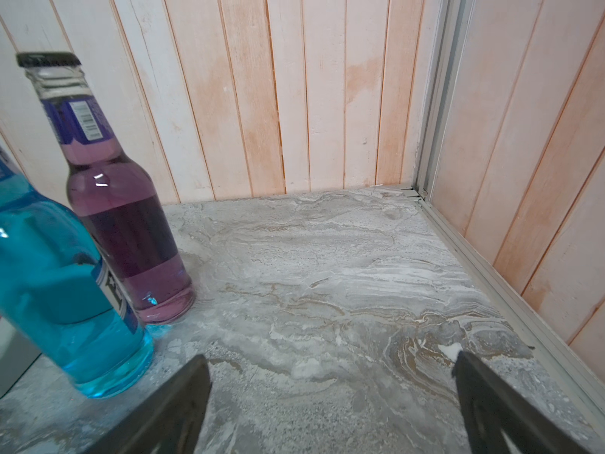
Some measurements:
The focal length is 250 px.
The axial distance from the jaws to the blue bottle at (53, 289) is 54 mm.
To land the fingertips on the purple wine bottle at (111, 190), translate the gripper 165 mm left, 25 mm up and 112 mm forward.
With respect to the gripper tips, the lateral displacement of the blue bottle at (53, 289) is 169 mm left.
